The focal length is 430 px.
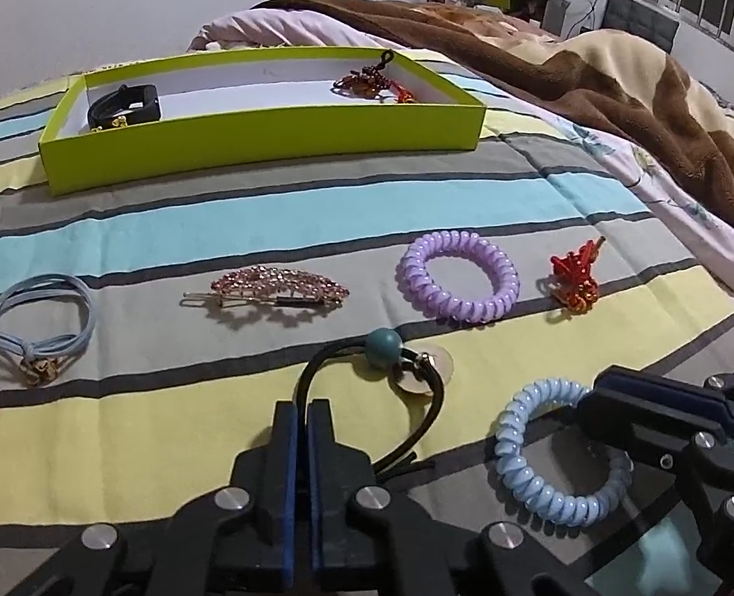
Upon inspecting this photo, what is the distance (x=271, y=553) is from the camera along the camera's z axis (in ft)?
0.22

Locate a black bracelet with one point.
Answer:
[125, 106]

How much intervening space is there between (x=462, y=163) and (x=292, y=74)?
17.9cm

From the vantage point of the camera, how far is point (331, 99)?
31.3cm

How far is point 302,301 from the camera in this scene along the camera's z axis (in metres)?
0.16

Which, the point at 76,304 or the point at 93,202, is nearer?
the point at 76,304

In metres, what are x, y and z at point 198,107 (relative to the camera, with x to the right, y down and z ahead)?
(-0.122, -0.144, 0.280)

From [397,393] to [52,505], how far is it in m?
0.12

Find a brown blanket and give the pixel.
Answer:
(654, 116)

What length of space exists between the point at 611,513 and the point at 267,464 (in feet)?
0.38

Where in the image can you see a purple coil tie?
(459, 276)

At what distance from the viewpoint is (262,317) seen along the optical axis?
0.15 metres

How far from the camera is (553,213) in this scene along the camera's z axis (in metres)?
0.24

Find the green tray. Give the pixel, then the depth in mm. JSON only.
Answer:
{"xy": [264, 137], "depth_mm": 220}

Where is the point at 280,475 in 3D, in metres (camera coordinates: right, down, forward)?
(-0.018, 0.038, 0.085)

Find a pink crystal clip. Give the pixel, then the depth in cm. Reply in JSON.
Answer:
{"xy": [278, 290], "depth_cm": 16.2}

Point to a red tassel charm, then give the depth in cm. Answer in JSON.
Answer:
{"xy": [369, 83], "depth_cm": 32.2}

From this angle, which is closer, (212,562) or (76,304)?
(212,562)

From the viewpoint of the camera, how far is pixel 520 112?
370 millimetres

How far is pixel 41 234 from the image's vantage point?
16.4cm

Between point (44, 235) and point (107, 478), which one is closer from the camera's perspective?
point (107, 478)

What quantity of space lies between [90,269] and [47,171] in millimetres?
80

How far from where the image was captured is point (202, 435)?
0.12 meters
